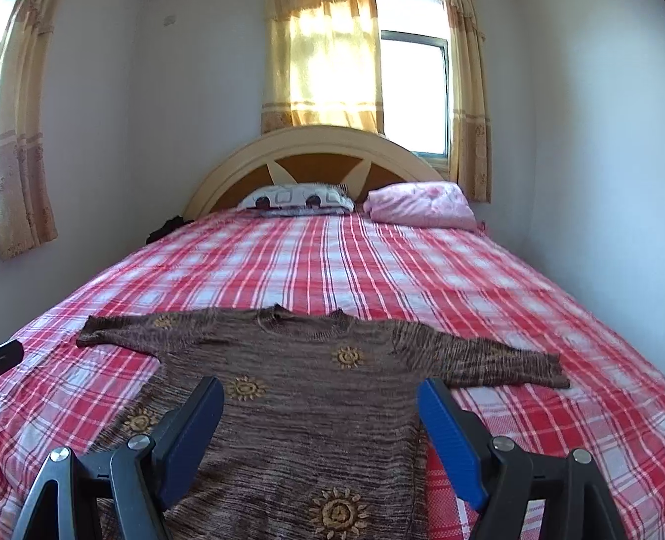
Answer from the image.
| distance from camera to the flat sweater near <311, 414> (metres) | 0.346 |
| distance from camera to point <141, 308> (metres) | 0.624 |
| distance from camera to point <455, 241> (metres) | 1.230 |
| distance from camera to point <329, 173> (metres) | 1.908 |
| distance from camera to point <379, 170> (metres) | 1.884 |
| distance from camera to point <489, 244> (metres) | 1.248 |
